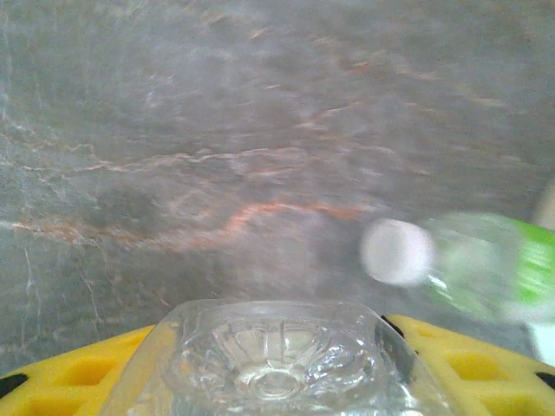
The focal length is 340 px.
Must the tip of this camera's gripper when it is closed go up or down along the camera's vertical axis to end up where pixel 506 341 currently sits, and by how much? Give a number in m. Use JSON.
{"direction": "down", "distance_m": 0.064}

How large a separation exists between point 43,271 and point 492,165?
28.3 centimetres

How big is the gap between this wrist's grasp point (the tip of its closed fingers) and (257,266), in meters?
0.081

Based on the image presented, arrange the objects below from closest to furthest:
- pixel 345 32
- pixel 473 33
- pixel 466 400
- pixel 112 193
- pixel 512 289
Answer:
1. pixel 466 400
2. pixel 112 193
3. pixel 512 289
4. pixel 345 32
5. pixel 473 33

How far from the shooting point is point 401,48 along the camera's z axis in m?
0.215

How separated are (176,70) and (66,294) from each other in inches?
4.30

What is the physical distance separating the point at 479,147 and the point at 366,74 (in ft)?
0.350

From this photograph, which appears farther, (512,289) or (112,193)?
(512,289)

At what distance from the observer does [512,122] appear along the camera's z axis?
0.259 meters

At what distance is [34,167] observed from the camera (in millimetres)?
136

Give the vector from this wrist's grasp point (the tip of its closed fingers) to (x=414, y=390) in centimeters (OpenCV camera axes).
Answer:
(2.6, 0.1, -2.8)

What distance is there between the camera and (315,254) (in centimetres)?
18.7

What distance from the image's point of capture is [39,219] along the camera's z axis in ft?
0.446

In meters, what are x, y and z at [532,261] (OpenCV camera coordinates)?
(0.134, 0.027, 0.174)

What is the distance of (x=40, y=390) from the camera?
6.2 cm

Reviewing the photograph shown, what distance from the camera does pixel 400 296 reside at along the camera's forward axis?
0.692 feet

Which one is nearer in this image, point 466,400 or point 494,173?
point 466,400

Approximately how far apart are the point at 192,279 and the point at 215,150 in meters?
0.063

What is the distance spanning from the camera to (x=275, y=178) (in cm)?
17.8

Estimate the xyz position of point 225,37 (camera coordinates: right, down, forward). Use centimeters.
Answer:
(-2.4, -8.5, 16.8)

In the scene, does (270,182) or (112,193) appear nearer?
(112,193)

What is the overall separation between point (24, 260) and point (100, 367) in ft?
0.293

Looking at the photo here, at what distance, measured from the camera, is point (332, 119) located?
19.3 cm

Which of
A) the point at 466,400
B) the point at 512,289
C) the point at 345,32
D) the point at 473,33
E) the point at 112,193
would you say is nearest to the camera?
the point at 466,400

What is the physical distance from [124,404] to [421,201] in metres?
0.202

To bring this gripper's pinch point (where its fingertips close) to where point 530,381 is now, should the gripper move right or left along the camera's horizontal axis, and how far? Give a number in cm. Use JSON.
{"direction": "right", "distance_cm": 4.2}

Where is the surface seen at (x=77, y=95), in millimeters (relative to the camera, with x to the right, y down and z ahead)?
(-82, -48, 142)
